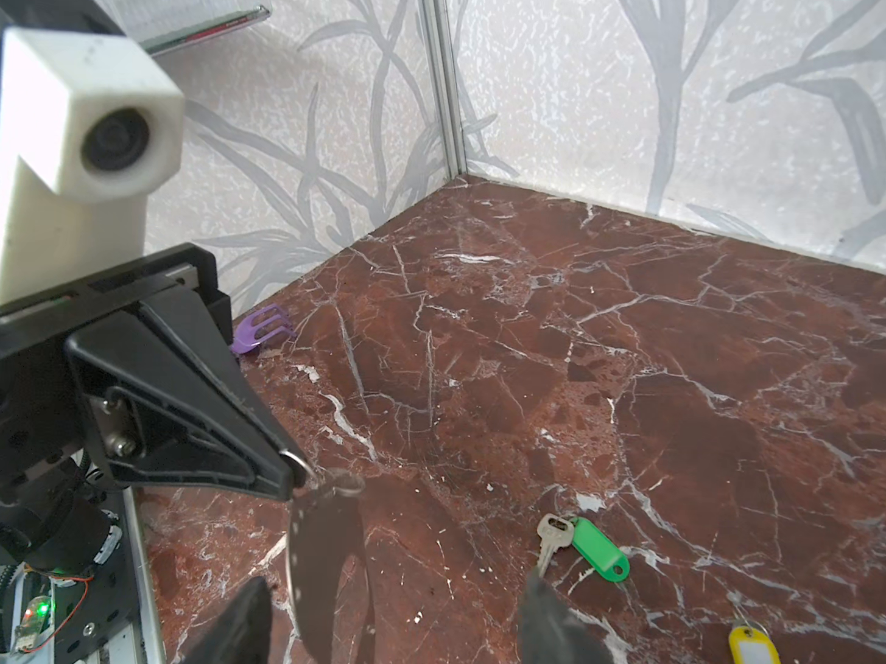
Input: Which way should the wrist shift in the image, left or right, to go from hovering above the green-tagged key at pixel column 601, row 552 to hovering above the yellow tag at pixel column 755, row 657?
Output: right
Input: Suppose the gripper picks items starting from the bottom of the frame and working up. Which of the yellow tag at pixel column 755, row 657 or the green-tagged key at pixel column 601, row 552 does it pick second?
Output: the green-tagged key
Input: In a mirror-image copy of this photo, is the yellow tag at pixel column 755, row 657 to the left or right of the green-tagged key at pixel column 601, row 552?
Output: left
